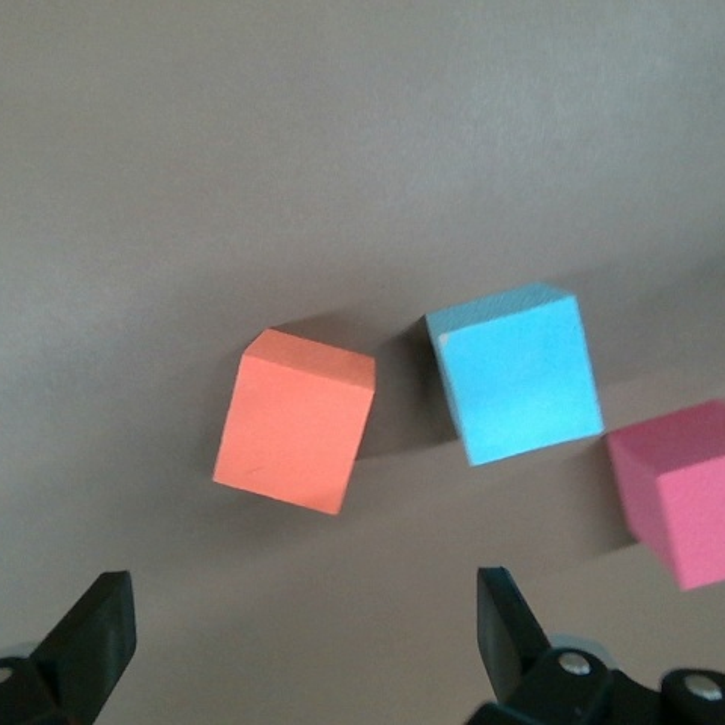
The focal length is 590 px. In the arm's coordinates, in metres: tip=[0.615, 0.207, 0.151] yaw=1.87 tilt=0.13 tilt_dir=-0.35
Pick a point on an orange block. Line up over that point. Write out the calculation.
Orange block: at (298, 422)
Going straight down, the gripper lands at: (335, 453)
Error right in the picture ≈ -0.016 m
Error up in the picture ≈ 0.014 m
Picture right, in the arm's axes = (cos(yaw), sin(yaw)) = (cos(1.87), sin(1.87)) = (-0.295, 0.956)
Picture up, in the arm's axes = (-sin(yaw), cos(yaw)) = (-0.956, -0.295)
Move = error right * picture right + error up * picture up = -0.016 * (-0.295, 0.956) + 0.014 * (-0.956, -0.295) = (-0.009, -0.019) m
New position = tip + move = (0.615, 0.207) + (-0.009, -0.019) = (0.606, 0.188) m
Length of the move = sqrt((-0.009)^2 + (-0.019)^2) = 0.021 m
Lined up before the move (within 0.02 m)? 0.021 >= 0.02, so no
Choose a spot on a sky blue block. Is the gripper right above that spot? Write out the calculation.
Sky blue block: at (518, 373)
Going straight down, the gripper lands at: (335, 453)
Error right in the picture ≈ 0.078 m
Error up in the picture ≈ 0.036 m
Picture right, in the arm's axes = (cos(yaw), sin(yaw)) = (cos(1.87), sin(1.87)) = (-0.295, 0.956)
Picture up, in the arm's axes = (-sin(yaw), cos(yaw)) = (-0.956, -0.295)
Move = error right * picture right + error up * picture up = 0.078 * (-0.295, 0.956) + 0.036 * (-0.956, -0.295) = (-0.057, 0.064) m
New position = tip + move = (0.615, 0.207) + (-0.057, 0.064) = (0.558, 0.271) m
Length of the move = sqrt((-0.057)^2 + 0.064^2) = 0.086 m
Lined up (within 0.02 m)? 0.086 >= 0.02, so no
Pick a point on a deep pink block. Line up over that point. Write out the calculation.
Deep pink block: at (715, 490)
Going straight down, the gripper lands at: (335, 453)
Error right in the picture ≈ 0.165 m
Error up in the picture ≈ -0.017 m
Picture right, in the arm's axes = (cos(yaw), sin(yaw)) = (cos(1.87), sin(1.87)) = (-0.295, 0.956)
Picture up, in the arm's axes = (-sin(yaw), cos(yaw)) = (-0.956, -0.295)
Move = error right * picture right + error up * picture up = 0.165 * (-0.295, 0.956) + (-0.017) * (-0.956, -0.295) = (-0.032, 0.163) m
New position = tip + move = (0.615, 0.207) + (-0.032, 0.163) = (0.583, 0.370) m
Length of the move = sqrt((-0.032)^2 + 0.163^2) = 0.166 m
Lined up before the move (within 0.02 m)? 0.166 >= 0.02, so no
